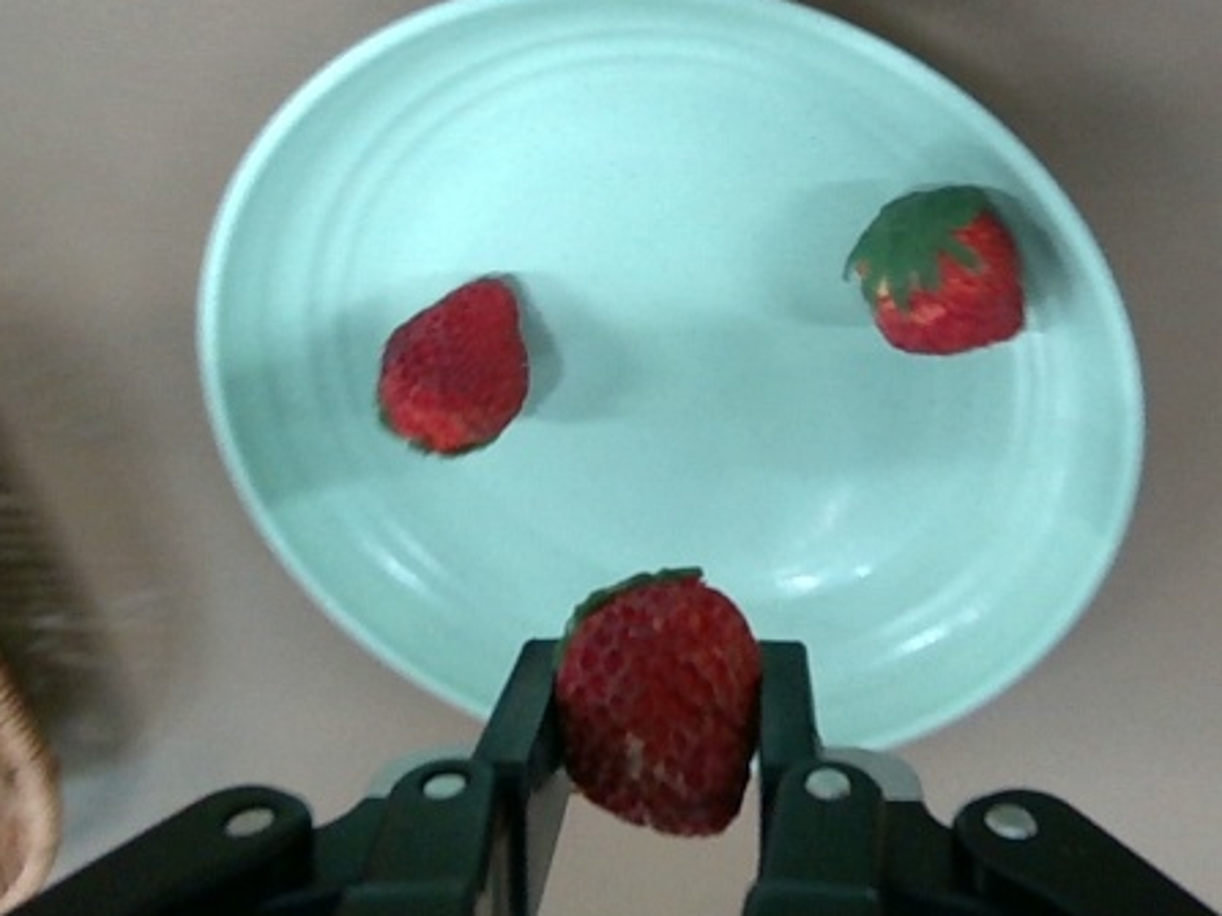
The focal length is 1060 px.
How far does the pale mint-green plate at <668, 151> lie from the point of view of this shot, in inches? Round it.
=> 8
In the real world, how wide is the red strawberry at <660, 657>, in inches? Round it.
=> 1
